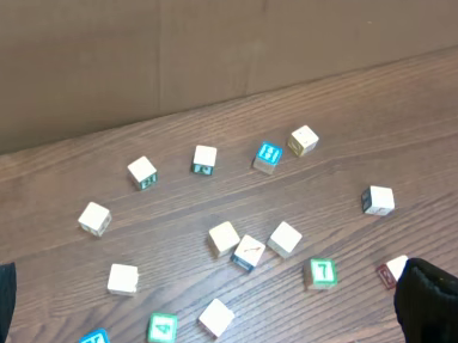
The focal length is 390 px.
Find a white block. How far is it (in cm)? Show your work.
Position in the image: (217, 316)
Endpoints: (207, 328), (226, 307)
Size in the image = √((226 − 207)² + (328 − 307)²) = 28 px
Actual size ≈ 3.2 cm
Distance from the camera = focal length × actual size ÷ size in the image = 390 × 3.2 ÷ 28 = 44.6 cm
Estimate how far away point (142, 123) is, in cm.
62.7
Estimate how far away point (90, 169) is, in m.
0.578
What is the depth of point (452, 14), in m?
0.664
